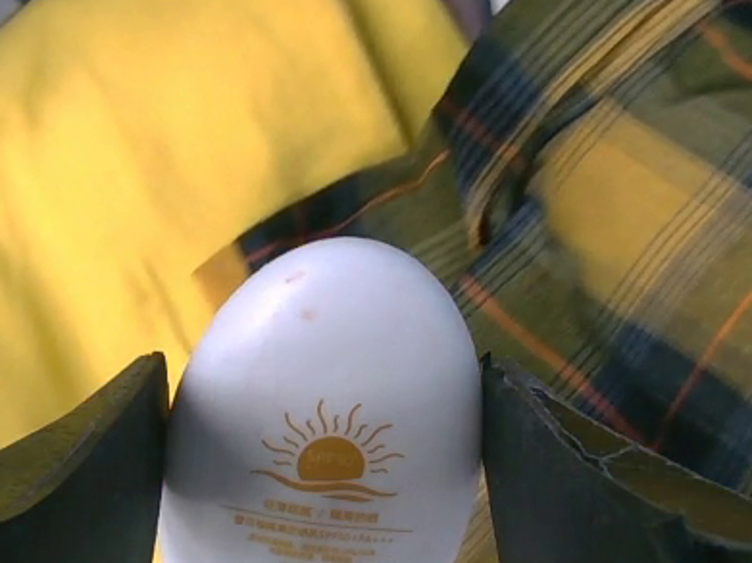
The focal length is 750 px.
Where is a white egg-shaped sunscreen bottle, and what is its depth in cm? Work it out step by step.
Pixel: (325, 442)
Edge pixels: (169, 449), (477, 476)
Apparent span = sqrt((477 - 169)^2 + (476 - 449)^2) = 309 px
Real span ≈ 5.7 cm
Distance = focal length * real span / apparent span = 750 * 5.7 / 309 = 13.8 cm
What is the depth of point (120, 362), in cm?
30.3
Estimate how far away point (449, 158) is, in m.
0.245
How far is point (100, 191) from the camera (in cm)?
29.8
